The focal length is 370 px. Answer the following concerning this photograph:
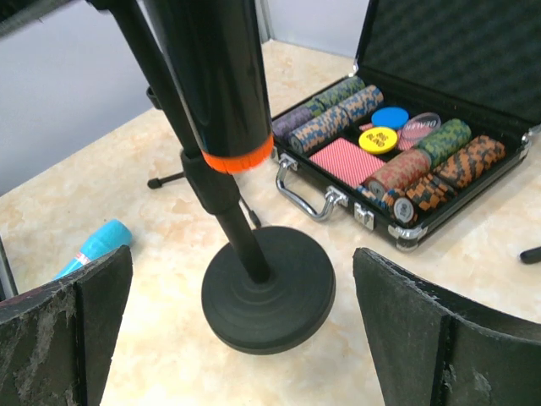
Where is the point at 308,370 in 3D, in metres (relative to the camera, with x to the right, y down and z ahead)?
(0.035, 0.154, 0.335)

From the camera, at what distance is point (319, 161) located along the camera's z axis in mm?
504

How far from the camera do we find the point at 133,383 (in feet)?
1.170

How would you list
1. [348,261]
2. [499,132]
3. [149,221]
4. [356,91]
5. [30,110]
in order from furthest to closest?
1. [30,110]
2. [356,91]
3. [149,221]
4. [499,132]
5. [348,261]

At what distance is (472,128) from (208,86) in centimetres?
44.4

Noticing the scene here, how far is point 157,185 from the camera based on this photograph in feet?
1.861

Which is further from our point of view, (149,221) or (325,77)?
(325,77)

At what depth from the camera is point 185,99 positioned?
13.7 cm

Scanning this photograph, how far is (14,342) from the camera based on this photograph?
71 mm

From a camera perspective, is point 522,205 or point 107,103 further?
point 107,103

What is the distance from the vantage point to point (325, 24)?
30.56 inches

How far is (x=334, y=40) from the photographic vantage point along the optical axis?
0.781 m

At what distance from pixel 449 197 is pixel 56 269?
0.511 metres

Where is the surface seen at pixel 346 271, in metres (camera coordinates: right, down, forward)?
(0.082, 0.074, 0.402)

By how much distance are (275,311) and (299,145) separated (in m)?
0.280

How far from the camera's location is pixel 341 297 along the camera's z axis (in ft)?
1.253

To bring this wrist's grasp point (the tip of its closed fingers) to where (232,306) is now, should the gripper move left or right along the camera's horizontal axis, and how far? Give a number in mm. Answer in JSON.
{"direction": "left", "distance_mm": 21}

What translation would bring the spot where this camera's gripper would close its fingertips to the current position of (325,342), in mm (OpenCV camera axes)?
(64, 112, 202)

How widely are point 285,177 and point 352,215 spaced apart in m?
0.120

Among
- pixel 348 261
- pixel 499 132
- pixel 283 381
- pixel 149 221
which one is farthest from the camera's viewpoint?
pixel 149 221

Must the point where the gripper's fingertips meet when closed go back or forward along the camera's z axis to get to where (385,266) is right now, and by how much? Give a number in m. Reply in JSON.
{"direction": "back", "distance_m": 0.027}

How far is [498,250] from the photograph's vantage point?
384 mm

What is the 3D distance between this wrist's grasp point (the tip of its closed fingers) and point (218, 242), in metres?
0.325

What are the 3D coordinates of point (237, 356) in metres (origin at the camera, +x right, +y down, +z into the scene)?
(-0.032, 0.151, 0.357)

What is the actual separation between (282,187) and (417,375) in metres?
0.410

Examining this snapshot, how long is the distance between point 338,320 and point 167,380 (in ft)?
0.586

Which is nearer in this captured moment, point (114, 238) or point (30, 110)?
point (114, 238)
